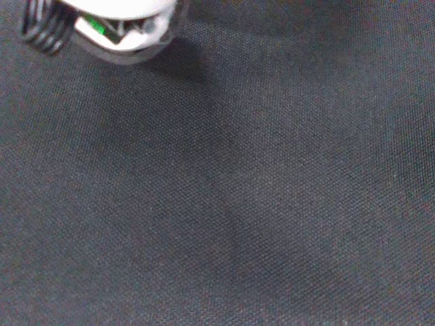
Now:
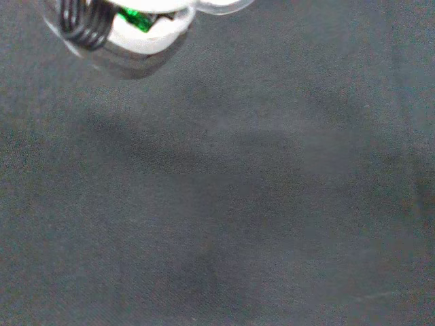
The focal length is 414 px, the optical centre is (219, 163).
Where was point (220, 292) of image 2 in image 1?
[371, 281]
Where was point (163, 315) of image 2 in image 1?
[290, 309]
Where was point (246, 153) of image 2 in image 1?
[395, 84]
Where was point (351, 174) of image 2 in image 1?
out of view
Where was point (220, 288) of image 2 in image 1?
[370, 275]
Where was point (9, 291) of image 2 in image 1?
[78, 265]
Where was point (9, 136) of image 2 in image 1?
[72, 59]
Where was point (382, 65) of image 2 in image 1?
out of view
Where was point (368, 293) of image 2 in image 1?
out of view
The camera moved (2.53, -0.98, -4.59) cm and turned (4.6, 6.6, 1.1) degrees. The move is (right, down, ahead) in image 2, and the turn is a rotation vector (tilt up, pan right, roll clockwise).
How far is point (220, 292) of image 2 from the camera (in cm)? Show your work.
Same point in image 1: (371, 281)
Lens distortion: small
Without the rotation = (371, 281) rotated by (-4.6, -6.6, -1.1) degrees = (324, 310)
Disparity in x = 324 - 220 = 104 px
Pixels from centre = 324 - 219 = 105 px
Depth = (focal length * move right - pixels from centre * move ahead) / disparity = (414 * 2.53 - 105 * (-4.59)) / 104 = (1047.42 - (-481.95)) / 104 = 1529.37 / 104 = 14.7 cm
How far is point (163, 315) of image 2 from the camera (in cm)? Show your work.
Same point in image 1: (290, 309)
Lens distortion: small
Without the rotation = (290, 309) rotated by (-4.6, -6.6, -1.1) degrees = (246, 344)
Disparity in x = 246 - 163 = 83 px
Pixels from centre = 246 - 219 = 27 px
Depth = (focal length * move right - pixels from centre * move ahead) / disparity = (414 * 2.53 - 27 * (-4.59)) / 83 = (1047.42 - (-123.93)) / 83 = 1171.35 / 83 = 14.1 cm
